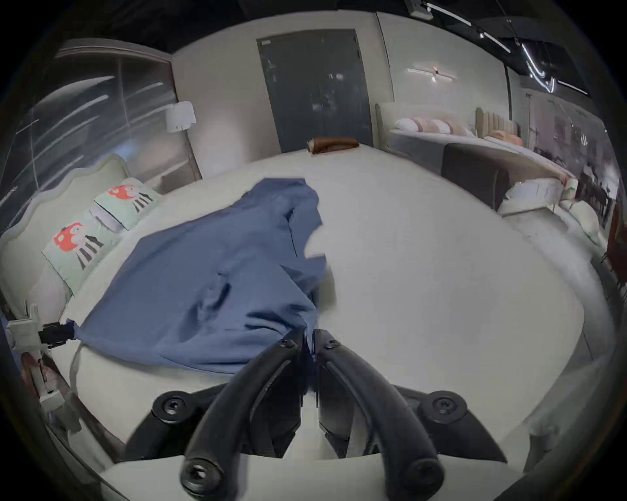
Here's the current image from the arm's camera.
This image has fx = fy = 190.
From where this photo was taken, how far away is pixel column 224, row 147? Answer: Around 2.33 metres.
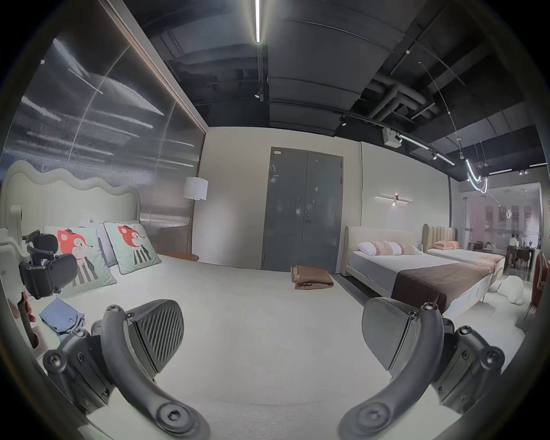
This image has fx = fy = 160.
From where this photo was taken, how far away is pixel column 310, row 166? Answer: Around 2.97 metres.
